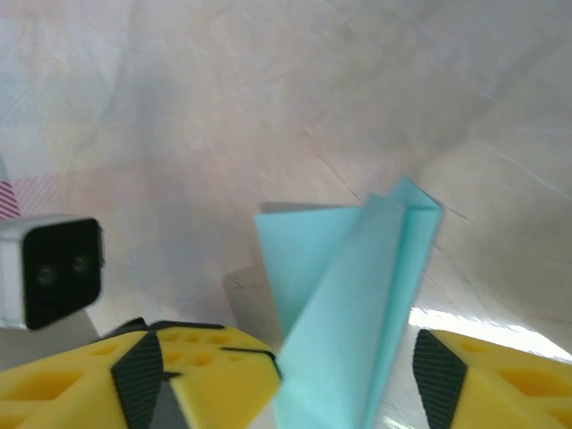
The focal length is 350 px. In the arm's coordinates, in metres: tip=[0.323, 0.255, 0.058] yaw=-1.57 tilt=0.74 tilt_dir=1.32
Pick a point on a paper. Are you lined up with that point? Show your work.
Paper: at (344, 267)
Spot straight below the gripper: (359, 295)
Error right in the image ≈ -0.006 m
Error up in the image ≈ 0.009 m
Image right, in the arm's axes = (cos(yaw), sin(yaw)) = (cos(-1.57), sin(-1.57)) = (0.001, -1.000)
Image up, in the arm's axes = (-sin(yaw), cos(yaw)) = (1.000, 0.001)
Move = error right × image right + error up × image up = -0.006 × (0.001, -1.000) + 0.009 × (1.000, 0.001) = (0.009, 0.006) m
Goal = tip + move = (0.323, 0.255) + (0.009, 0.006) = (0.332, 0.261) m
Distance to move = √(0.009² + 0.006²) = 0.011 m
Lined up (within 0.02 m)? 0.011 < 0.02, so yes
